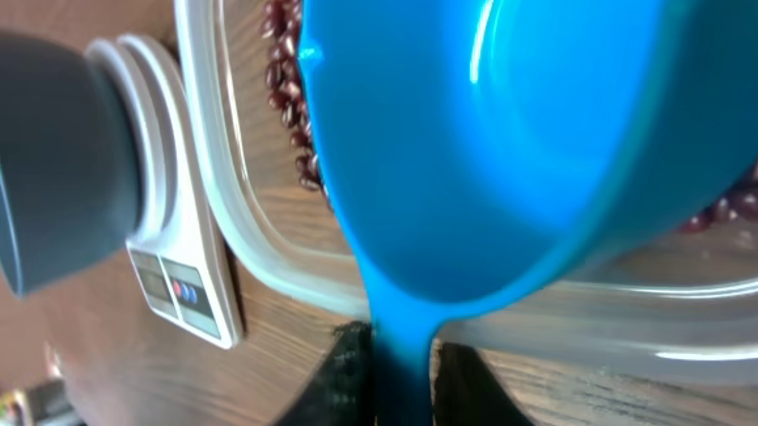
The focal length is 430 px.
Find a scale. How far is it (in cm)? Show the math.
Position in the image: (174, 244)
Edges: (121, 37), (198, 335)
Apparent size = √((198 - 121)² + (335 - 37)²) = 308 px
Actual size ≈ 21.5 cm
Distance = focal length × actual size / apparent size = 430 × 21.5 / 308 = 30.0 cm
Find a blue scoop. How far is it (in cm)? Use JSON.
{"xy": [520, 109], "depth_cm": 11.3}
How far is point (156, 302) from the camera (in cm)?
36.2
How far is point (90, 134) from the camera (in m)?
0.234
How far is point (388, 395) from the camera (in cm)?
7.7
